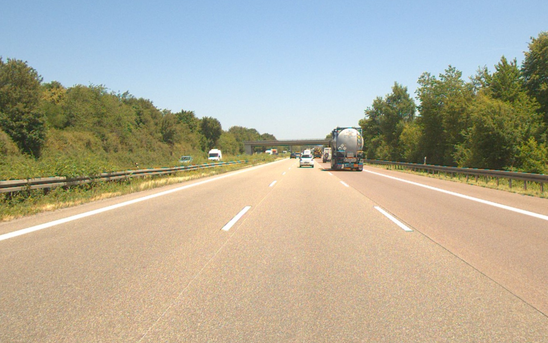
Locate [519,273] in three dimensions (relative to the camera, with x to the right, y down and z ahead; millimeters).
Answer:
(3201, 1271, 8086)

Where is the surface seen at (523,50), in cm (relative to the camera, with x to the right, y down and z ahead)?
(2472, -1139, 6085)

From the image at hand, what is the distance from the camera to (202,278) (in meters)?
7.93

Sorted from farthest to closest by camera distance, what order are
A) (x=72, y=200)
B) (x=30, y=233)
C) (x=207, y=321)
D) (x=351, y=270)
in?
(x=72, y=200), (x=30, y=233), (x=351, y=270), (x=207, y=321)

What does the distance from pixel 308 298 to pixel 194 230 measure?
6453 mm

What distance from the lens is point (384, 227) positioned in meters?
13.1

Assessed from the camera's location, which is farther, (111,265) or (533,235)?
(533,235)

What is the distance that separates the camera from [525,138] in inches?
1813

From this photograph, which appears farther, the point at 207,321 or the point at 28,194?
the point at 28,194

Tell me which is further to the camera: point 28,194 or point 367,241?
point 28,194

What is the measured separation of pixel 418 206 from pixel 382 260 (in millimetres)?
9644

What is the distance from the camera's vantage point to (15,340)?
208 inches

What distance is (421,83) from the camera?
64.4m

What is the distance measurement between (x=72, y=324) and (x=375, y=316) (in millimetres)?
2773

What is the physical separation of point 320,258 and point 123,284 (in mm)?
2950

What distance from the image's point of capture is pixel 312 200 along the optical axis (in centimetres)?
2100

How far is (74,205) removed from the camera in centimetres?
1955

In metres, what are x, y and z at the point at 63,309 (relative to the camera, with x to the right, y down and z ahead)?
(-2.06, 1.28, 6.41)

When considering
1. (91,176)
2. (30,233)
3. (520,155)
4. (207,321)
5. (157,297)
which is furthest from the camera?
(520,155)

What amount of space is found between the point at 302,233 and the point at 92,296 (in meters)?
5.89

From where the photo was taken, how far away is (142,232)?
12513 mm

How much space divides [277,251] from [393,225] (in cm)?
433

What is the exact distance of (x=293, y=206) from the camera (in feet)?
61.0
